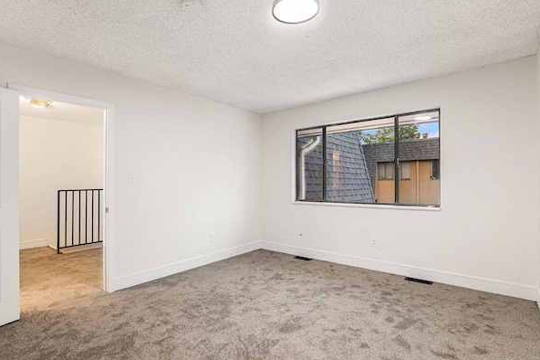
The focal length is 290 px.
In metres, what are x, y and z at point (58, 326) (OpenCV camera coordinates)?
(-1.77, 1.23, 2.43)

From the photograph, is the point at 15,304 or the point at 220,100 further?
the point at 220,100

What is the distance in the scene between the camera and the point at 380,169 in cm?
472

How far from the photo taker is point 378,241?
13.0 feet

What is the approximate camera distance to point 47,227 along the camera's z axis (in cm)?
568

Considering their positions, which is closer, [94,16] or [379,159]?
[94,16]

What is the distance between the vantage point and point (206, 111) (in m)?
4.38

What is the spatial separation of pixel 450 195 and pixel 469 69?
4.64ft

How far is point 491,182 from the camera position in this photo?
10.4 ft

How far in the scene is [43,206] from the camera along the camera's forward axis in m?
5.65

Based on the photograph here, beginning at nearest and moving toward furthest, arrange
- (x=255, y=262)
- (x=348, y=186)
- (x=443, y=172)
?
(x=443, y=172), (x=255, y=262), (x=348, y=186)

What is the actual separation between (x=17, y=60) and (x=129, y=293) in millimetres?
2515

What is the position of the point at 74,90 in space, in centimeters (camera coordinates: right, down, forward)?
(-203, -93, 299)

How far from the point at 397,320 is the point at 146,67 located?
3.49 metres

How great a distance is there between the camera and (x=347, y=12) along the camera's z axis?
7.05 ft

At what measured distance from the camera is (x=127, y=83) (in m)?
3.41

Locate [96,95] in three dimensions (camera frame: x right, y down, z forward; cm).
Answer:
(-190, -92, 315)

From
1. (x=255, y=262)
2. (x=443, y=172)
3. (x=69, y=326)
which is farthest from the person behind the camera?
(x=255, y=262)

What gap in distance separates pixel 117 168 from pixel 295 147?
2751 millimetres

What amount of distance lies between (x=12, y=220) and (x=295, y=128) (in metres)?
3.78

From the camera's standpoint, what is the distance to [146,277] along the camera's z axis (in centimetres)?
355

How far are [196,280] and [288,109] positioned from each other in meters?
3.06

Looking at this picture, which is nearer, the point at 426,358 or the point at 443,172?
the point at 426,358
